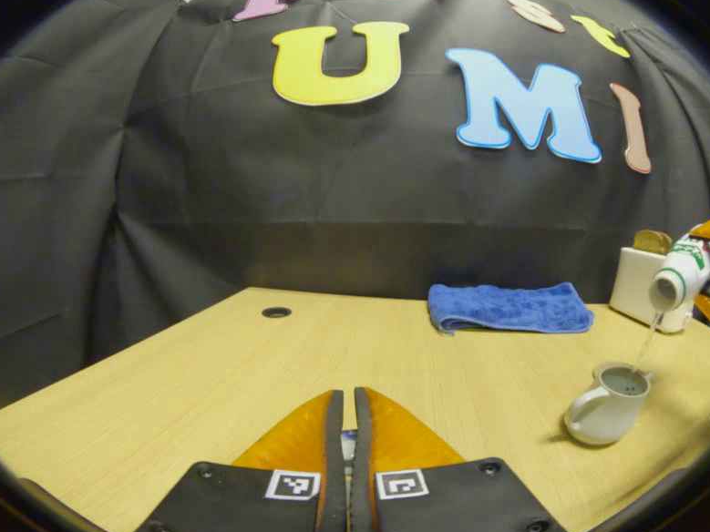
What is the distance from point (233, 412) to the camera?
0.247 metres

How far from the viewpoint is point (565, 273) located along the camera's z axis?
1.890 ft

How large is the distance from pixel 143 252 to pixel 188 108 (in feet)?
1.517

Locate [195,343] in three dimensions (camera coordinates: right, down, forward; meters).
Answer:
(-0.248, 0.139, 0.387)

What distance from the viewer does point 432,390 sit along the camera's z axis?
1.020ft

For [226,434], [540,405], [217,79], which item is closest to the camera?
[226,434]

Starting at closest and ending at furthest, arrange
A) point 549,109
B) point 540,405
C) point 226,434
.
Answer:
point 226,434 → point 540,405 → point 549,109

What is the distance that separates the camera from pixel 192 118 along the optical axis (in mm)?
573

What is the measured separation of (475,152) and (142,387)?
760 millimetres

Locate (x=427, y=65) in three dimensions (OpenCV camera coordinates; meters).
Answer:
(0.184, -0.559, 0.531)

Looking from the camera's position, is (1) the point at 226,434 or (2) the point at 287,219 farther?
(2) the point at 287,219

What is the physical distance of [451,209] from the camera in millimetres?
592

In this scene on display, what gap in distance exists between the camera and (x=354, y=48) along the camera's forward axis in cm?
53.4

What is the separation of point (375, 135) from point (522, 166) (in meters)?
0.346

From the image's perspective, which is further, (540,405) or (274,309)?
(274,309)

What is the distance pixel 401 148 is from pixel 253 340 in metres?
0.528

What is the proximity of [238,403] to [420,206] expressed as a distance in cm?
53.4

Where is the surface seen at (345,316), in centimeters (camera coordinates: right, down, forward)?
(-1.7, 11.2, 55.5)

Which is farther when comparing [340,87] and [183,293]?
[183,293]

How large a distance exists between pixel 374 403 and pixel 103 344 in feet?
2.915

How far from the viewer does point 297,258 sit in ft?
2.209

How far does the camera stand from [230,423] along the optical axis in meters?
0.228

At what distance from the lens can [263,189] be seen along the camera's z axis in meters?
0.619
